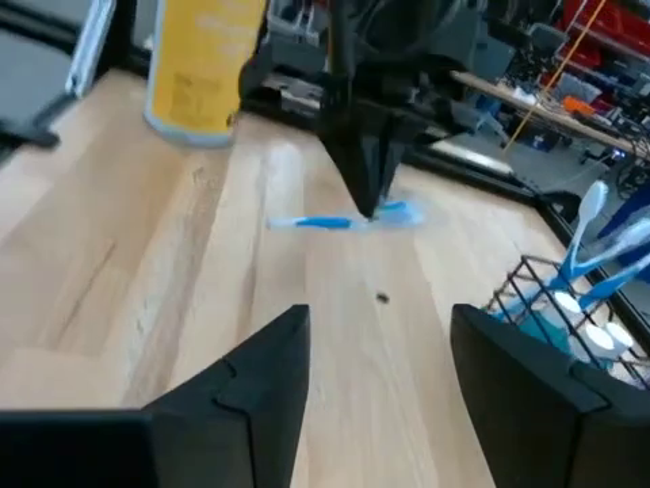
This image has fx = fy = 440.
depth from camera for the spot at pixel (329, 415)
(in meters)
Its depth is about 0.305 m.
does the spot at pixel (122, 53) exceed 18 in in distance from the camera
Yes.
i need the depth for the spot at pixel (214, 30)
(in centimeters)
Maybe 44.7 cm.
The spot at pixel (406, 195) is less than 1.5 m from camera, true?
Yes.
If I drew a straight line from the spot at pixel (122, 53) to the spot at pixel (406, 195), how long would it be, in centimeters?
Around 43.8 cm.
